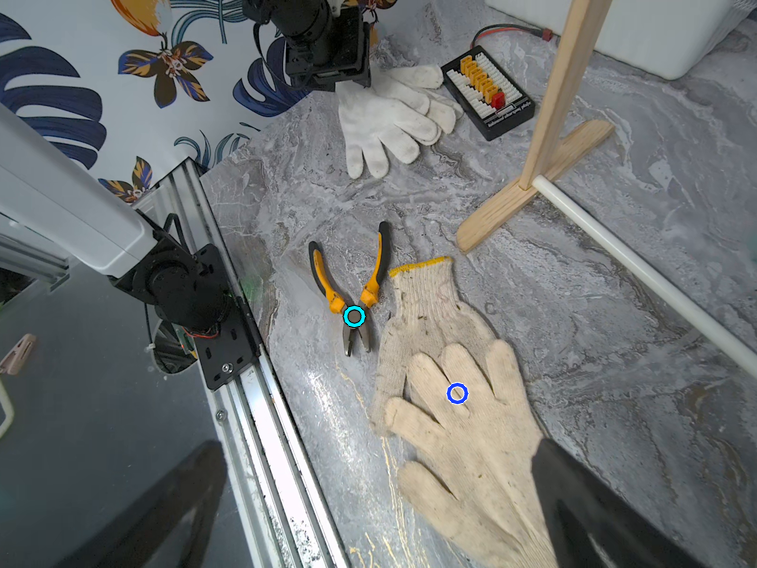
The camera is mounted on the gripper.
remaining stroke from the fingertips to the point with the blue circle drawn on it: 6.9 inches
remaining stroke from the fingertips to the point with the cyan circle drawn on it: 9.9 inches
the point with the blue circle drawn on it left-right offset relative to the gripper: right: 2.9 inches
